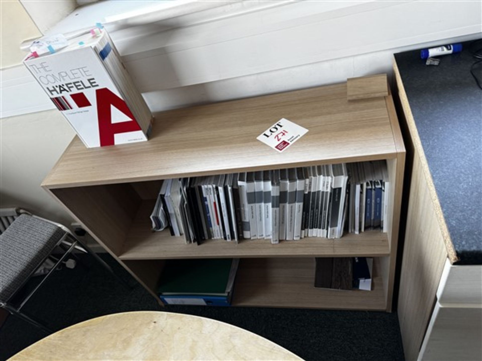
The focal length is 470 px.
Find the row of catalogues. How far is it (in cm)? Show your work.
Position in the image: (276, 203)
Opposite edges: (153, 212), (386, 197)
Apparent size = √((386 - 153)² + (212 - 197)²) = 233 px
Real size ≈ 66.5 cm
Distance from the camera = focal length × real size / apparent size = 470 × 66.5 / 233 = 134.1 cm
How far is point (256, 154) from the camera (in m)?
1.172
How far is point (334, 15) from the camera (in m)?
1.171
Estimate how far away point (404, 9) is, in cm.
113.9
